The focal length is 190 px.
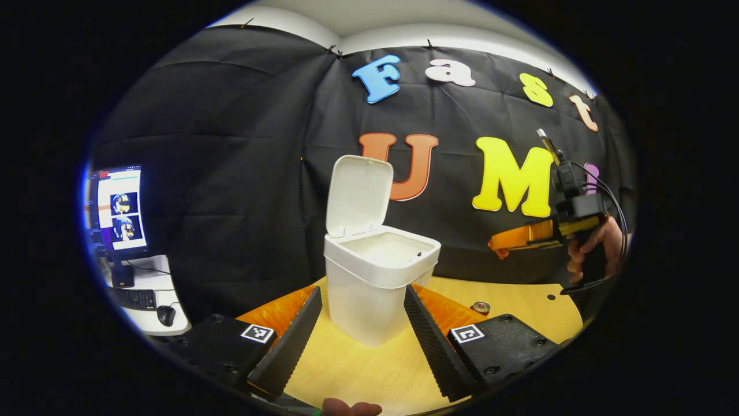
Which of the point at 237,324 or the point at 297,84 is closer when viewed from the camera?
the point at 237,324

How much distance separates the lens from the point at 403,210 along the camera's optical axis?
0.665 metres

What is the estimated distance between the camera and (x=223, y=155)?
49.5cm

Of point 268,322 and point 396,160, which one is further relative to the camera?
point 396,160

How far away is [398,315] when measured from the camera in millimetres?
304

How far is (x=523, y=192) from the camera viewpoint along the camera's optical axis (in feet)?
1.557

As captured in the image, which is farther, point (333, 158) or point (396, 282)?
point (333, 158)

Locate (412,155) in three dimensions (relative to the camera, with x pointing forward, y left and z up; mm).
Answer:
(629, -157, 235)

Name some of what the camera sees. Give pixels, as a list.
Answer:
- light wooden tabletop (358, 369)

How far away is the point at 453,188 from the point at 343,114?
57.3 centimetres

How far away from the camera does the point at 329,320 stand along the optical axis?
0.407 m

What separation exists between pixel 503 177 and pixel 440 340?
64.4 centimetres

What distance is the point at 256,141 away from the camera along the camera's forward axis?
57.5cm

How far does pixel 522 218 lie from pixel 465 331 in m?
0.657

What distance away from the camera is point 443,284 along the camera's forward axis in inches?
24.03

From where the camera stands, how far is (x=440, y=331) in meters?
0.073

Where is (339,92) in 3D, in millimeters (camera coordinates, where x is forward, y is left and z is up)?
(685, 140, 632)

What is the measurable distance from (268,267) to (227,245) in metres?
0.227
